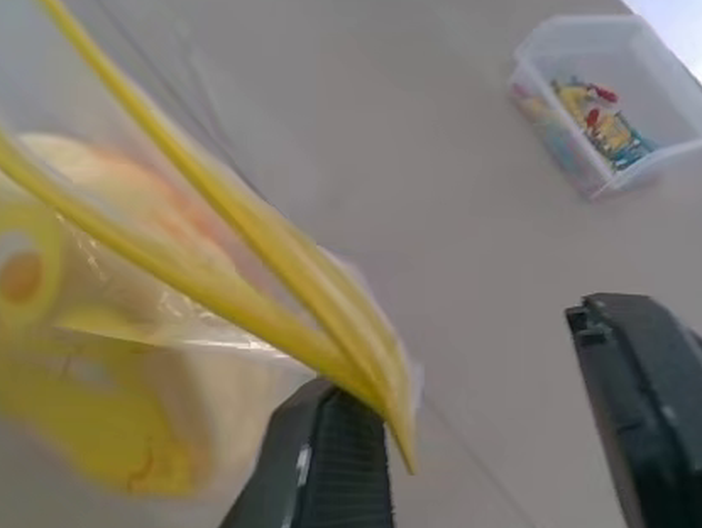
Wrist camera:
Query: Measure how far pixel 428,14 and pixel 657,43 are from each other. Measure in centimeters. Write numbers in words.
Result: Fourteen centimetres.
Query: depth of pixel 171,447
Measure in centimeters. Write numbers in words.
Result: Thirteen centimetres.
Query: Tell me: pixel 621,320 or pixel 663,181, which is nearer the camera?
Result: Pixel 621,320.
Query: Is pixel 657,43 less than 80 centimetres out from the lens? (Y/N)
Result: Y.
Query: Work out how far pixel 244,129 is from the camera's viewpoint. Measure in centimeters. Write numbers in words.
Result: Twenty-six centimetres.
